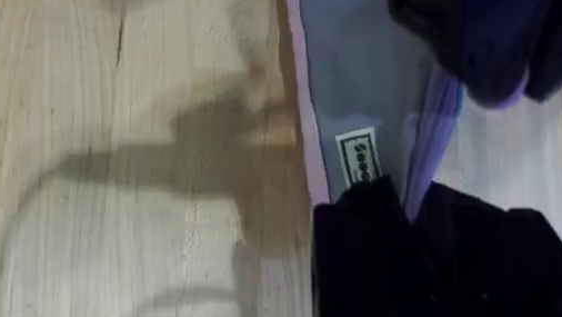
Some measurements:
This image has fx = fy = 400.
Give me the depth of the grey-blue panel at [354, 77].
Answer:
about 20.2 cm
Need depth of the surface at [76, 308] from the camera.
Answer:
about 23.7 cm
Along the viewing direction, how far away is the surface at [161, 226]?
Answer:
about 24.8 cm
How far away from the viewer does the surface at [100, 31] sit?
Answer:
about 25.4 cm
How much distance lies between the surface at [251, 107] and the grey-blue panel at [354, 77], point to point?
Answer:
about 8.2 cm
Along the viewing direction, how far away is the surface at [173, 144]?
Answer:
about 25.3 cm
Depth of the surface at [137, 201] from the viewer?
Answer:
about 24.7 cm
